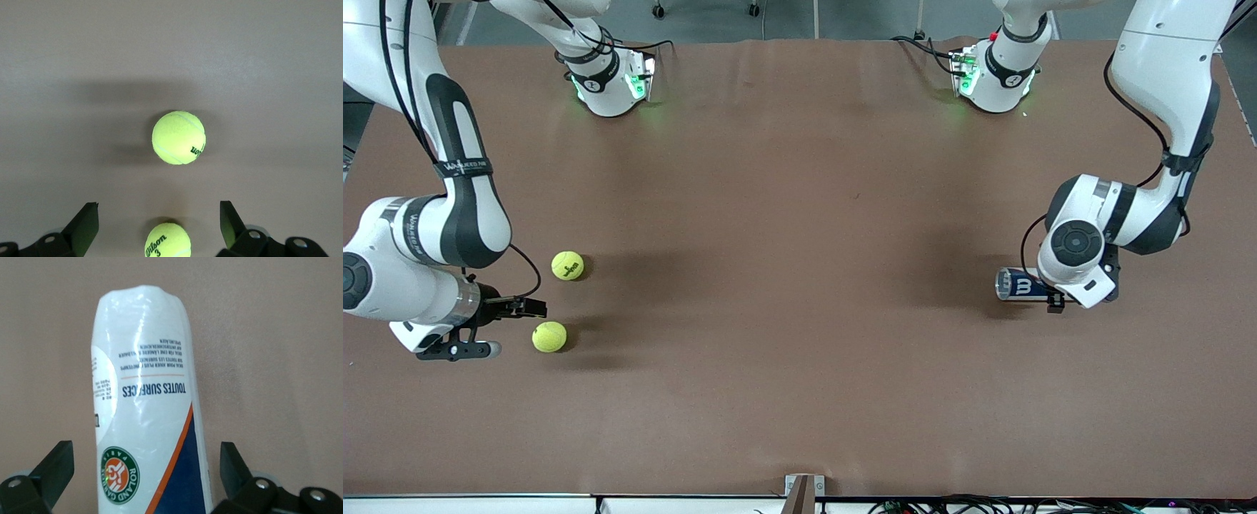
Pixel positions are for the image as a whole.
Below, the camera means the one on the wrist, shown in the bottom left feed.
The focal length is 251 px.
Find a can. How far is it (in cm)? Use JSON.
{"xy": [142, 372], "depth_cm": 14.8}
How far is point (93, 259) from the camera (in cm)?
26.0
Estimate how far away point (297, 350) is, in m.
0.206
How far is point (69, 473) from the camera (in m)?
0.145
